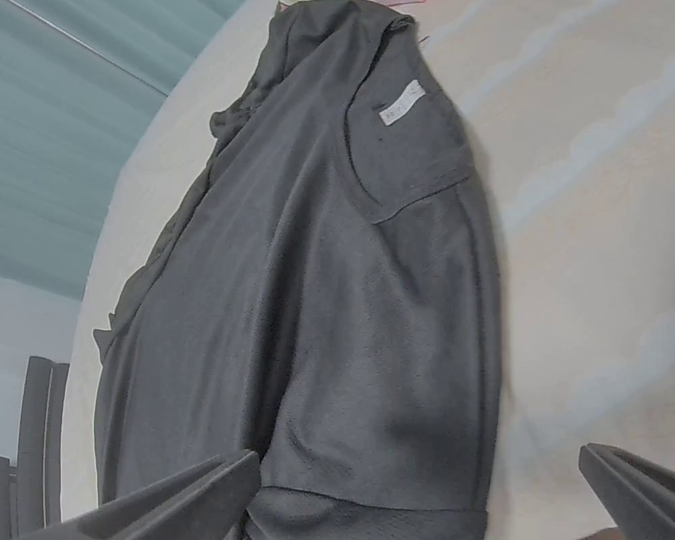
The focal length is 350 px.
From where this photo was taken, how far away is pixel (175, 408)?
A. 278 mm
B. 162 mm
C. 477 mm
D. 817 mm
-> A
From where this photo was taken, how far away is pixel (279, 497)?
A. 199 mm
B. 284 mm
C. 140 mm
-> C
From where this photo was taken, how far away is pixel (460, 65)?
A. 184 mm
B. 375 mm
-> A
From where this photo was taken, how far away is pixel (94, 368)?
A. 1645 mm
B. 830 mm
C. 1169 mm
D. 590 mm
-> D
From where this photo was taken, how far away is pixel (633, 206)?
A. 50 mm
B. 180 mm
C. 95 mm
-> C
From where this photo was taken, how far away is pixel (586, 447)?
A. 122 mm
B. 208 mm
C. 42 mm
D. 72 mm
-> D
